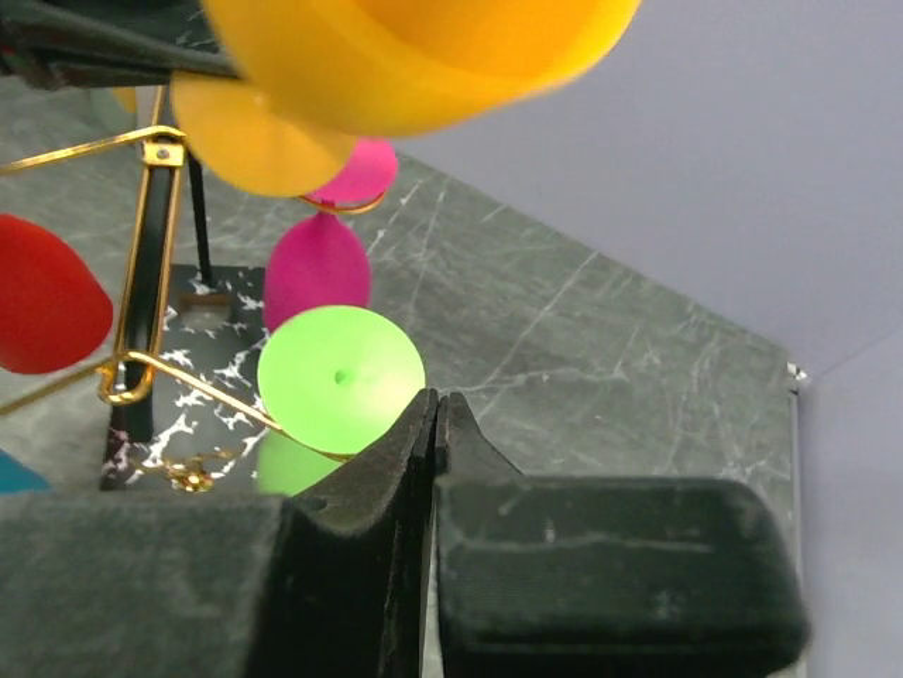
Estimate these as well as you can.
Please tell me the depth of the disc near (340,370) as seen from the camera.

10.1 inches

Is the closest approach of the TCP's axis to the disc near (340,370) within 2 inches?

No

